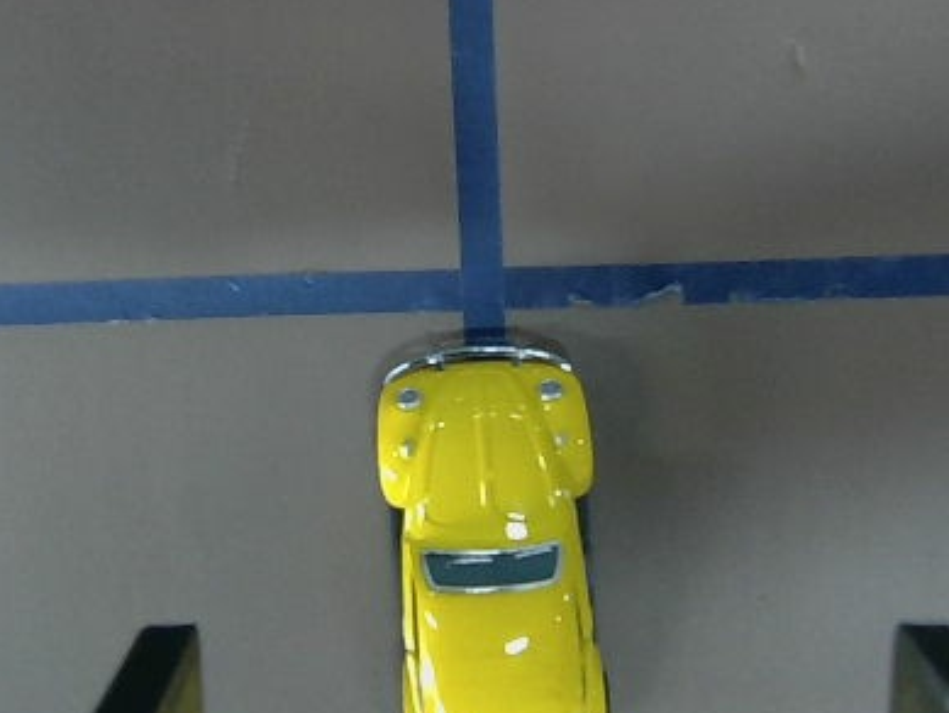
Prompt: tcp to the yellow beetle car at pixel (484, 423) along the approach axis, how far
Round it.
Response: The forward distance from the fingertips along the gripper's axis to the yellow beetle car at pixel (484, 423) is 3 inches.

